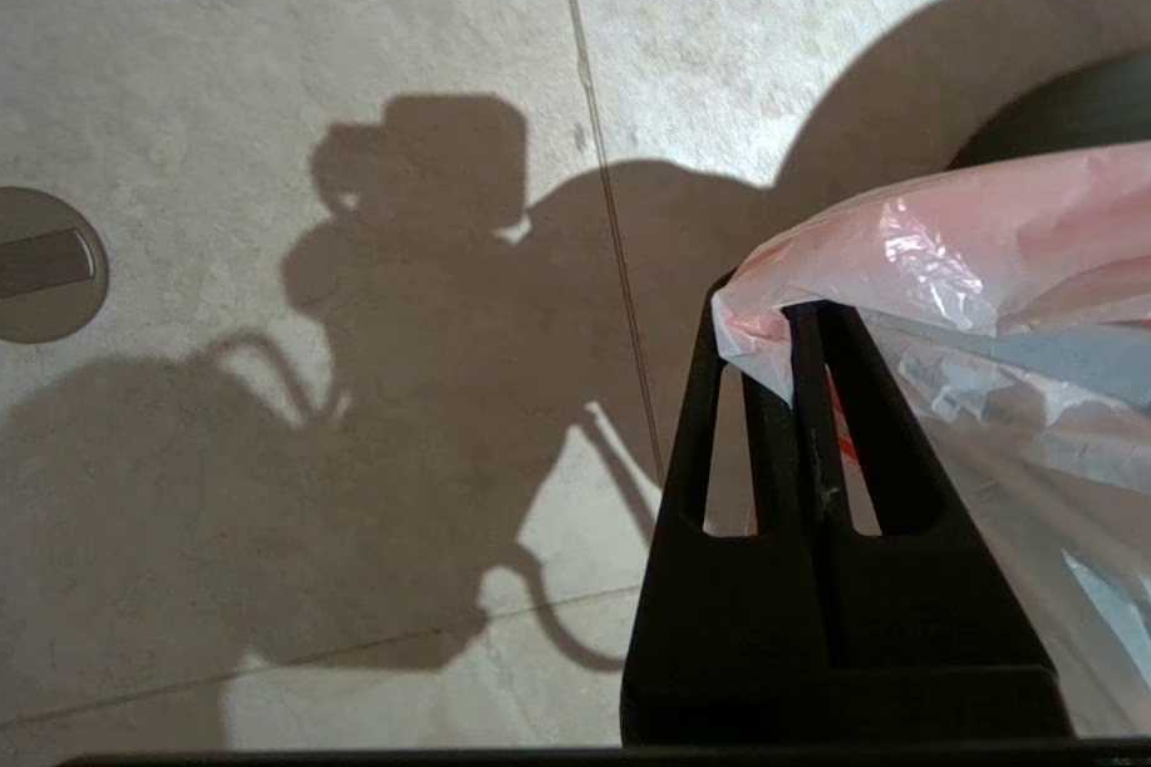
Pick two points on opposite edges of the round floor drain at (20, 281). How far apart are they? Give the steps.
True size ≈ 5.8 cm
Edge pixels: (20, 188), (20, 342)
Size in pixels = 342 - 188 = 154 px
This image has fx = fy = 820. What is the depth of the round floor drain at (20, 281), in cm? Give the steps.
Depth = focal length · true size / size in pixels = 820 · 5.8 / 154 = 30.9 cm
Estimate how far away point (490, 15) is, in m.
0.308
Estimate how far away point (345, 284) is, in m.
0.322
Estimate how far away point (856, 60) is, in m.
0.327
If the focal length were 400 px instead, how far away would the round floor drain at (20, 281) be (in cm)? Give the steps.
Depth = focal length · true size / size in pixels = 400 · 5.8 / 154 = 15.1 cm
